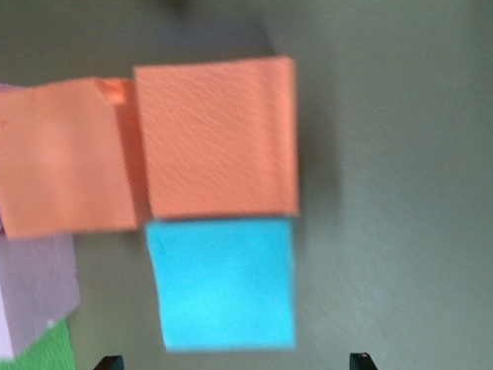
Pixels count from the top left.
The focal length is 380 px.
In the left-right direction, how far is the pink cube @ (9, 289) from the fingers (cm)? Left 11 centimeters.
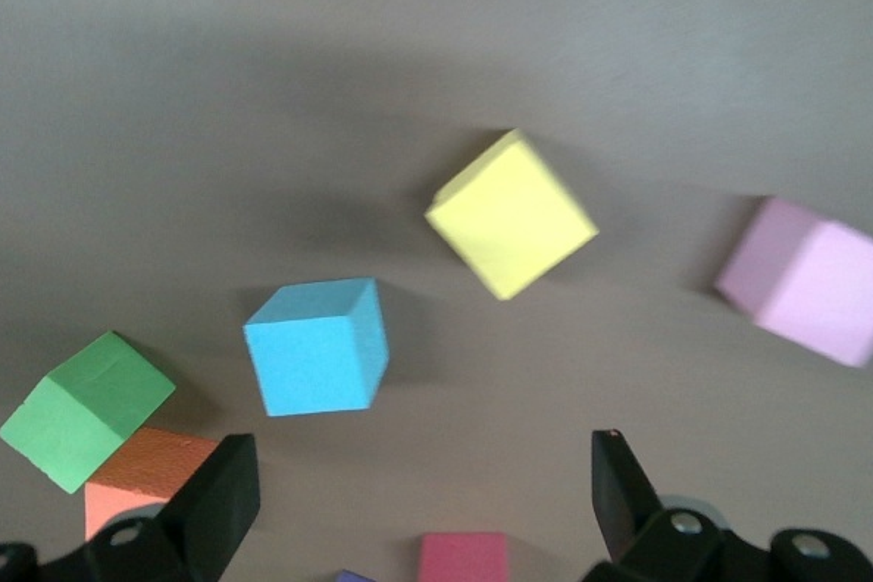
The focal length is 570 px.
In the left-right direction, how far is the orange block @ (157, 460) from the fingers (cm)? Left 19 centimeters.
